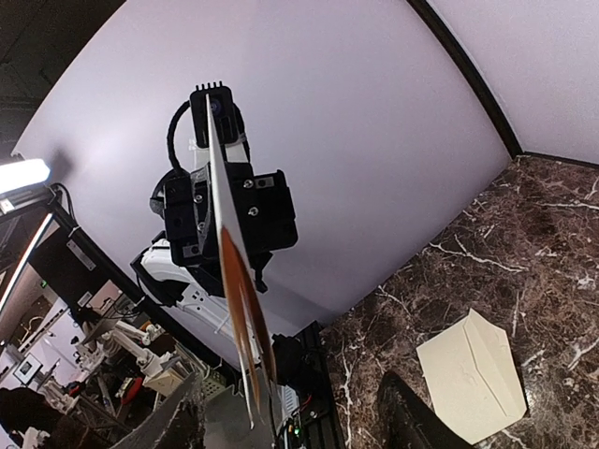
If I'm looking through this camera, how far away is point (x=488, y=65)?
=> 592 millimeters
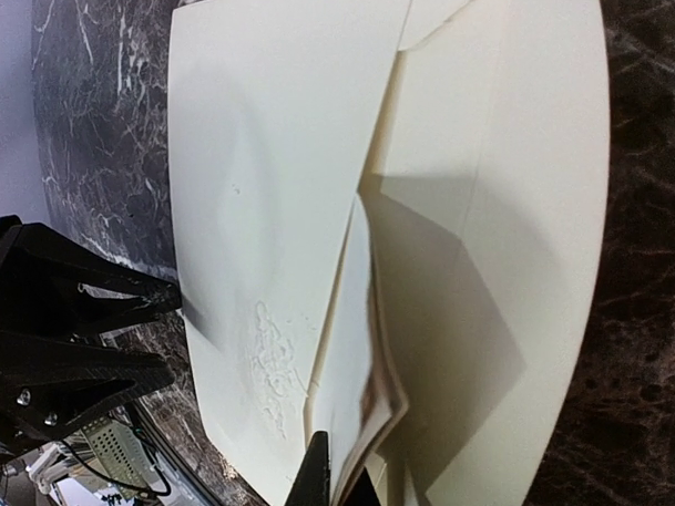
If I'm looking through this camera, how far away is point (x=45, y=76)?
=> 284 millimeters
